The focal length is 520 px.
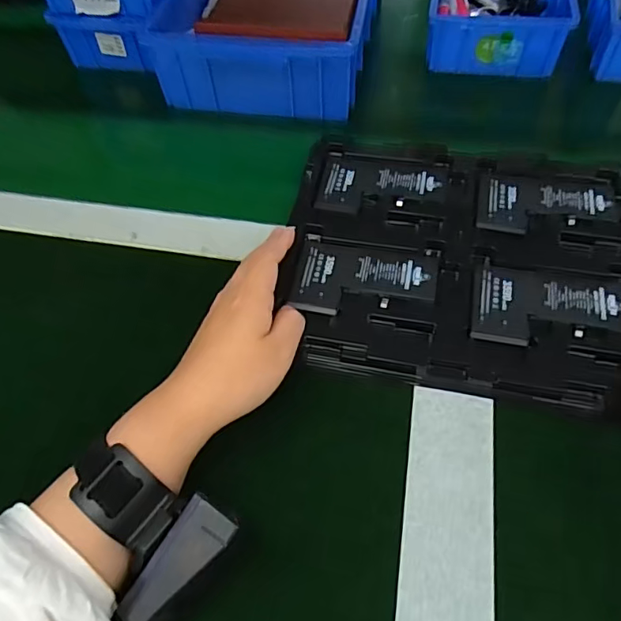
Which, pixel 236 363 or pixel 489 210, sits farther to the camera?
pixel 489 210

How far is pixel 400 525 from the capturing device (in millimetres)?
315

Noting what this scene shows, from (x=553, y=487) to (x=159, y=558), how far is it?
22.5cm

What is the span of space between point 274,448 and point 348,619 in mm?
99

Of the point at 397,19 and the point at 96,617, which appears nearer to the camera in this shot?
the point at 96,617

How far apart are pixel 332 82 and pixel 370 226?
0.158m

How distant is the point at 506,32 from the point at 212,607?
53.3cm

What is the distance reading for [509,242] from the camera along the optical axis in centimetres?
39.6

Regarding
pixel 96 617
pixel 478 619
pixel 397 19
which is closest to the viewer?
pixel 96 617

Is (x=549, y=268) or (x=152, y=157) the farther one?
(x=152, y=157)

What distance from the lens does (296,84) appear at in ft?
1.572

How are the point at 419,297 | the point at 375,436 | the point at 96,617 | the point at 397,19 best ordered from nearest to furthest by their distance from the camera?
the point at 96,617, the point at 375,436, the point at 419,297, the point at 397,19

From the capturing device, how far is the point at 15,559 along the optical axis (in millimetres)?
236

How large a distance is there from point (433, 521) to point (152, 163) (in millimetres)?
584

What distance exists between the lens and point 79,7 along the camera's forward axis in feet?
1.730

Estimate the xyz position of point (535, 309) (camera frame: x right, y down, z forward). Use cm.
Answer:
(15.3, -0.1, 36.4)

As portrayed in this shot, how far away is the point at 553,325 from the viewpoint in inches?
14.01

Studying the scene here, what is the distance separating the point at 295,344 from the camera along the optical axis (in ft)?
1.083

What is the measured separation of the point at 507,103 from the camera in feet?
1.902

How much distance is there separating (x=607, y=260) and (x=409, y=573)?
0.256m

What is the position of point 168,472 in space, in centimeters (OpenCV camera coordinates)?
(-7.9, 9.0, 29.3)

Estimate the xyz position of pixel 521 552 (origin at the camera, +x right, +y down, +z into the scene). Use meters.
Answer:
(0.117, 0.135, 0.304)

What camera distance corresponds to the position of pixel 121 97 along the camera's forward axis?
0.608 metres
